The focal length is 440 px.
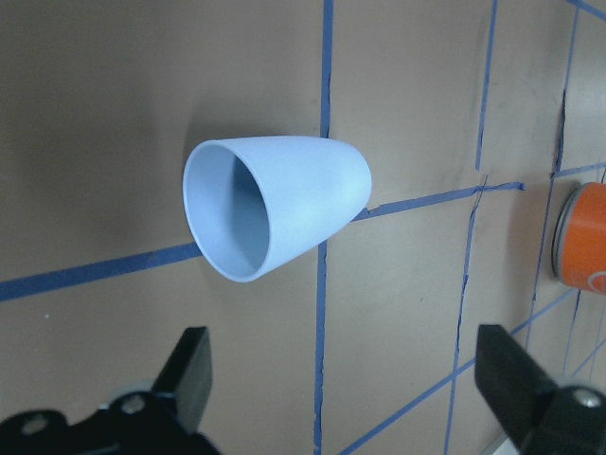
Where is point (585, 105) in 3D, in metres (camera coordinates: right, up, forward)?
(0.438, 0.192, 0.704)

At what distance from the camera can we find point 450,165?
468 mm

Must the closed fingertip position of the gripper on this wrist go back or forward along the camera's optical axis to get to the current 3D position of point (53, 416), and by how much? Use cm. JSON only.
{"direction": "back", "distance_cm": 6.4}

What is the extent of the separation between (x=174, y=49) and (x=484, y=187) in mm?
400

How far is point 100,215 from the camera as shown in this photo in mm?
240

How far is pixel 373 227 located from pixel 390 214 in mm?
25

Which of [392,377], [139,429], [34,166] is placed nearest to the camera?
[139,429]

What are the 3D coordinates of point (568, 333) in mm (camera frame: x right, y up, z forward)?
(524, -218, 897)

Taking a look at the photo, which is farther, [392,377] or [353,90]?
[392,377]

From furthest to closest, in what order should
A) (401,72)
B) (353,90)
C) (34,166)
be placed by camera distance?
1. (401,72)
2. (353,90)
3. (34,166)

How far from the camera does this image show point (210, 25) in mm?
261

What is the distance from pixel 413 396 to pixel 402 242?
0.652ft

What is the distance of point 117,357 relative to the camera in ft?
0.858

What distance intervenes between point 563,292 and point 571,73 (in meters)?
0.399

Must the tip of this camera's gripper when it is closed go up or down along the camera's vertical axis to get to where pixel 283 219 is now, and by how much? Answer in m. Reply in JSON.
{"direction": "up", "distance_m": 0.042}

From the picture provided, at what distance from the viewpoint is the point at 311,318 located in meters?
0.368

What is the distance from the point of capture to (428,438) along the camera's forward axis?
55.8cm

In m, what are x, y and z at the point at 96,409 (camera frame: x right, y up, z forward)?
(-0.126, -0.107, 0.258)

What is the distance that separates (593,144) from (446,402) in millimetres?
523

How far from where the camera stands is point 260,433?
354 mm

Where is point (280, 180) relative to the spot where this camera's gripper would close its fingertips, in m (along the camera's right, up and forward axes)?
(-0.027, 0.062, 0.066)

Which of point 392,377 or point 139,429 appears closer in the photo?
point 139,429

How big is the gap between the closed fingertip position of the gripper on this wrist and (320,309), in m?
0.217

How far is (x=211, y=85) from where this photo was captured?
26.8 centimetres

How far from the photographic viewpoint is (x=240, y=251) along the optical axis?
0.269 meters

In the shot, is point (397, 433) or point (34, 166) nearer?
point (34, 166)

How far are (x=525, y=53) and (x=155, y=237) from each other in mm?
489
